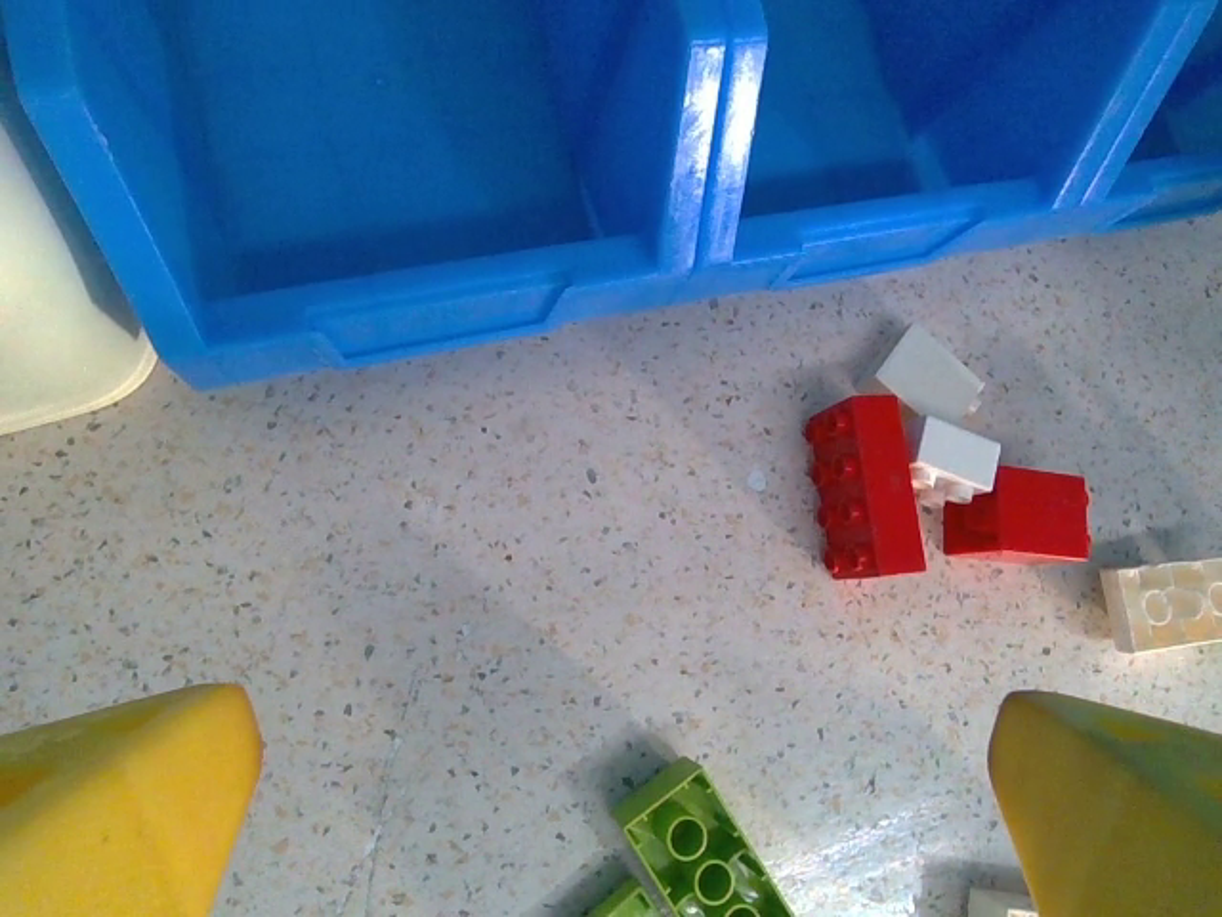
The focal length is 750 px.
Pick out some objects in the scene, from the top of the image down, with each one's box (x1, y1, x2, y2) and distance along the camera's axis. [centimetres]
1. blue plastic bin: [0, 0, 727, 388], 25.8 cm
2. blue plastic bin: [684, 0, 1214, 298], 32.2 cm
3. white plastic container: [0, 50, 157, 436], 19.6 cm
4. white toy brick: [861, 325, 983, 422], 28.8 cm
5. red toy brick: [806, 395, 926, 579], 25.6 cm
6. white toy brick: [907, 416, 1001, 506], 26.5 cm
7. red toy brick: [943, 466, 1090, 564], 26.8 cm
8. white toy brick: [1102, 558, 1222, 653], 28.7 cm
9. green toy brick: [615, 758, 792, 917], 22.7 cm

